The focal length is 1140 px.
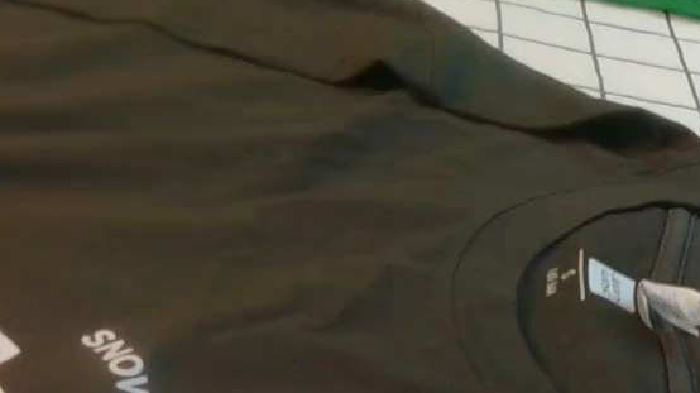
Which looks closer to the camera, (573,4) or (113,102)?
(113,102)

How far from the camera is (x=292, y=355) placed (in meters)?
0.337

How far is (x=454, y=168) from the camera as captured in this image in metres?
0.436

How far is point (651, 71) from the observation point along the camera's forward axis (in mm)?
540

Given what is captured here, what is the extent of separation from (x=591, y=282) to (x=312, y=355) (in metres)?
0.105

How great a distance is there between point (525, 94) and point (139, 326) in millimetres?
216

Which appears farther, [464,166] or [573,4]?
[573,4]

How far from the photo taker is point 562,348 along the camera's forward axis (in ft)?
1.156

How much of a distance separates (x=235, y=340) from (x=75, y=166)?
101mm

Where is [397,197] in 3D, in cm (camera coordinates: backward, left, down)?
(-41.5, -1.7, 0.0)

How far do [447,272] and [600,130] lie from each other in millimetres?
126

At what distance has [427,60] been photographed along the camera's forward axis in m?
0.490

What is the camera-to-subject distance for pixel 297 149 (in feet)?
1.406

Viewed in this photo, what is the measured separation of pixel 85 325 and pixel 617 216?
0.196m

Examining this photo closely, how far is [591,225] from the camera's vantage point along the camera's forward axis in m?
0.415

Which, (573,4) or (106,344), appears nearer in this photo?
(106,344)

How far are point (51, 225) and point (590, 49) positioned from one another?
0.282m

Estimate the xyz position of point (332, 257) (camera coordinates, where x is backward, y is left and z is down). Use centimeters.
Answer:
(-38.0, 0.6, 2.0)

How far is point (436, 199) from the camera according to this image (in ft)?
1.371

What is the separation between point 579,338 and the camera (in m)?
0.358

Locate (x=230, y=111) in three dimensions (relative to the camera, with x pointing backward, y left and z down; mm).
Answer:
(-449, 44, -32)
